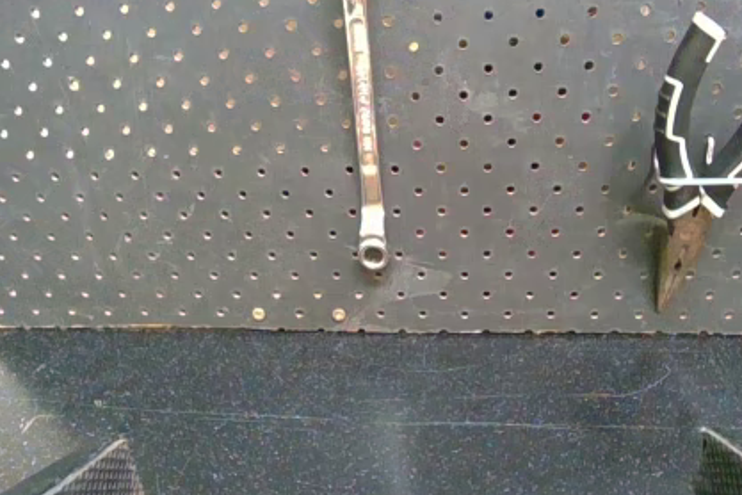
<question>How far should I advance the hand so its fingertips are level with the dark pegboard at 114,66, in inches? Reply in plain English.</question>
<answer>The approach depth from the fingertips to the dark pegboard at 114,66 is about 10.0 in.</answer>
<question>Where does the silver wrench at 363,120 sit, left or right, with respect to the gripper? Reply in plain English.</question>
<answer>With respect to the fingers, the silver wrench at 363,120 is located on the left.</answer>
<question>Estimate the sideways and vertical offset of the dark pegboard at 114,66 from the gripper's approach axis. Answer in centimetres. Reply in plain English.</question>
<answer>To center the dark pegboard at 114,66 on the tool axis, the gripper moves 17.8 cm left and 2.5 cm up.</answer>
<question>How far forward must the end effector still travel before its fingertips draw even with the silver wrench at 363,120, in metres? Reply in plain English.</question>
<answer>For the fingertips to be even with the silver wrench at 363,120, the arm must advance 0.241 m.</answer>
